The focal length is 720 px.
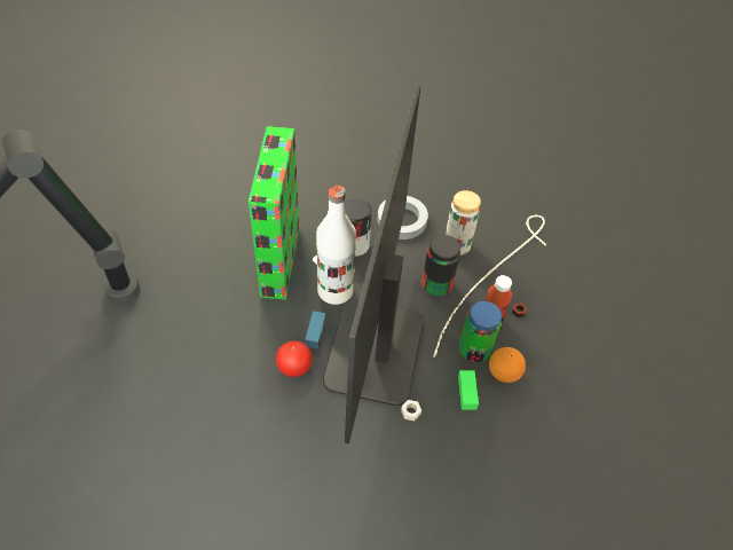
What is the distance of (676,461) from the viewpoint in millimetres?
1345

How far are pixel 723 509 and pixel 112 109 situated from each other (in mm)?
1638

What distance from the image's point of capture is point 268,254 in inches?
55.29

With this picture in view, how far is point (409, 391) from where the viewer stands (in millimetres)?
1394

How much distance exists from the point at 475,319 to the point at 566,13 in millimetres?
1270

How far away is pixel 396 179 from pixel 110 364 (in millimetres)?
705

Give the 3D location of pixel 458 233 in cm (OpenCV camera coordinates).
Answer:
(19.6, -8.9, 155.1)

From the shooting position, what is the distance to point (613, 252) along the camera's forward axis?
163.9 centimetres

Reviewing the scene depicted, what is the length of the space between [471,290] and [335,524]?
0.574 meters

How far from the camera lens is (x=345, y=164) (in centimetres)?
177.4

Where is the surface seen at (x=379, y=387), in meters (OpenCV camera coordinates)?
(0.025, 0.217, 1.394)

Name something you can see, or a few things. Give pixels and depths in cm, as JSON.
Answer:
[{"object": "block", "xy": [315, 329], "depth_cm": 144.9}, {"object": "jar", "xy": [441, 265], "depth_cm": 145.6}]

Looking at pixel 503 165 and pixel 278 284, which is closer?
pixel 278 284

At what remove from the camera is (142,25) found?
6.862 ft

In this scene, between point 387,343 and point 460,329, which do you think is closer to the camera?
point 387,343

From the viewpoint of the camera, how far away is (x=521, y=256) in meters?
1.622

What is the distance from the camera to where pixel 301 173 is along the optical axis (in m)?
1.749
